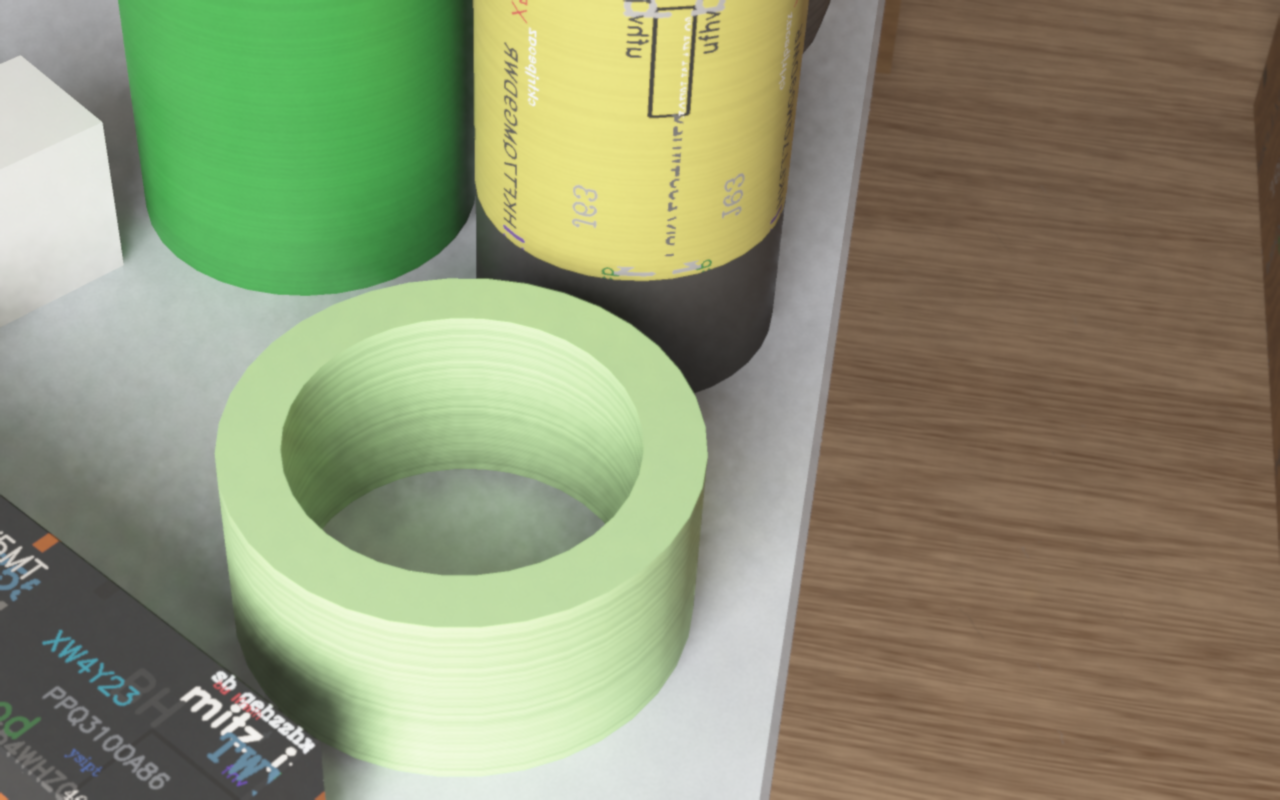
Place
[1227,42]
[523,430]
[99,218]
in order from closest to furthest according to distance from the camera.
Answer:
[523,430]
[99,218]
[1227,42]

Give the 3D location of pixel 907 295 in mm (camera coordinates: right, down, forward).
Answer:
(177, -69, 1510)

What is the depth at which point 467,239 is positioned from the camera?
599mm

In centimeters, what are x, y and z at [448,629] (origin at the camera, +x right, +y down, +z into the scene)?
(-3.7, 4.5, 44.2)

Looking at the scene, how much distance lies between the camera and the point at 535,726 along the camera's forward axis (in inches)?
18.44

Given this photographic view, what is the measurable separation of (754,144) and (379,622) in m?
0.15

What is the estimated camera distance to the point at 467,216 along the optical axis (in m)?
0.60

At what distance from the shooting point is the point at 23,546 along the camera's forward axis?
0.46 m

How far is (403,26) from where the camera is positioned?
536mm

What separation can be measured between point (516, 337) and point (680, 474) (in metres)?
0.06

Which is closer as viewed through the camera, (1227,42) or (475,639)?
(475,639)

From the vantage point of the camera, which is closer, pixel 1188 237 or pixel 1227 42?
pixel 1188 237

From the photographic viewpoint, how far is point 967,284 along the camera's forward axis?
1520mm

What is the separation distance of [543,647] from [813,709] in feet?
2.70

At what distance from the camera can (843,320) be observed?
4.886 ft

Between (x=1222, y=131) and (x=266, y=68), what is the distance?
4.066 ft

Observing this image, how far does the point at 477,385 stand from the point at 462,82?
0.09 meters

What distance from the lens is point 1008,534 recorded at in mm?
1359

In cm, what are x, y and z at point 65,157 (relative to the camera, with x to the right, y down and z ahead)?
(-13.9, -5.9, 55.2)

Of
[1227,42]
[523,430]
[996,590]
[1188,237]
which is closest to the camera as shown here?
[523,430]

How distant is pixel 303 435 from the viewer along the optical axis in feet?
1.63

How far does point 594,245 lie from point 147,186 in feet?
0.44

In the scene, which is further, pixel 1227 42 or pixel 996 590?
pixel 1227 42
